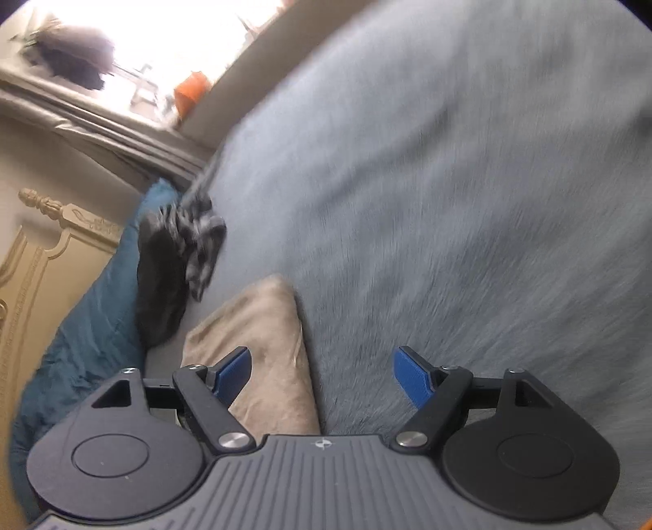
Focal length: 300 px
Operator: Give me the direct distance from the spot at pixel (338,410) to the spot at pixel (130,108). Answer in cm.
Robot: around 180.6 centimeters
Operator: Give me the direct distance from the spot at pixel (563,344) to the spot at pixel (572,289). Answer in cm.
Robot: around 3.1 centimeters
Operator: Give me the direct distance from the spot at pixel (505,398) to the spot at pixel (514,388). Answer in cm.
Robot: around 0.8 centimeters
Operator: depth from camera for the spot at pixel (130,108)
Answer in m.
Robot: around 1.223 meters
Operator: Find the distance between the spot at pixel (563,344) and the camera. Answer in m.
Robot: around 0.122 meters
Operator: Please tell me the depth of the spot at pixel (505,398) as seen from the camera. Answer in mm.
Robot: around 65 millimeters
